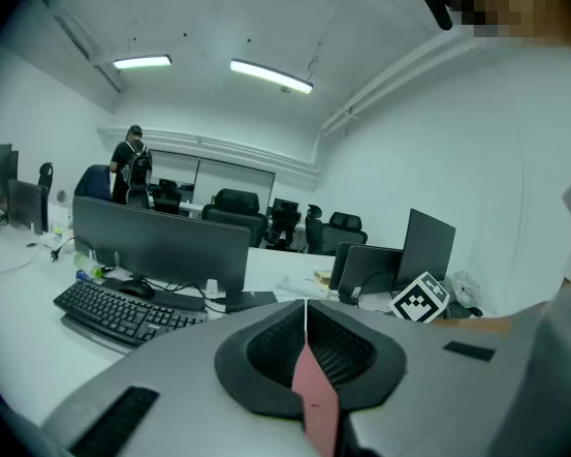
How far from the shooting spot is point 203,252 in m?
0.504

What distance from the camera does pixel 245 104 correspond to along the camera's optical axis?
9.051 feet

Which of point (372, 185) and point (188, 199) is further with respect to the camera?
point (188, 199)

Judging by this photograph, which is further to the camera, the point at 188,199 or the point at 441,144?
the point at 188,199

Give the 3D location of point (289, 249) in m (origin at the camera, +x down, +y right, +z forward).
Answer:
(0.422, 0.078, 3.079)

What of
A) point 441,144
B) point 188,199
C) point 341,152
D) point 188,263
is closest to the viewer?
point 188,263

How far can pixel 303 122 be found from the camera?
3.041 m

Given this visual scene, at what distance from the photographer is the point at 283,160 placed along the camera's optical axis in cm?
298.4

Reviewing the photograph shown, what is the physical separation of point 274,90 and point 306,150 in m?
1.403

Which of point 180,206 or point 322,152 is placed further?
point 322,152

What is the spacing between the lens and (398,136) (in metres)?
1.430

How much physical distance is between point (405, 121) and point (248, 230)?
2.151 metres

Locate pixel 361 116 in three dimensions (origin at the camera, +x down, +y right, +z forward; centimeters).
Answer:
(-199.4, 130.5, 217.5)

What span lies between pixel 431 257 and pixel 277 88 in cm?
343.3

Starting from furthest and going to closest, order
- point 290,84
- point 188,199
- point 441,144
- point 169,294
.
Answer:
point 188,199 > point 290,84 > point 441,144 > point 169,294

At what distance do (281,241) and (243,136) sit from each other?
2.272 m

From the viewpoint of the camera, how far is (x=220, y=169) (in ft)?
10.908

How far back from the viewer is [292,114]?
9.729 feet

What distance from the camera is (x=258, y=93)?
100.59 inches

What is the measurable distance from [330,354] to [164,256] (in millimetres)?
601

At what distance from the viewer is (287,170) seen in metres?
3.396

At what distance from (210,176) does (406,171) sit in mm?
3653

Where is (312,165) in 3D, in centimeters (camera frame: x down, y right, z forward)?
(-128.8, 53.5, 302.1)
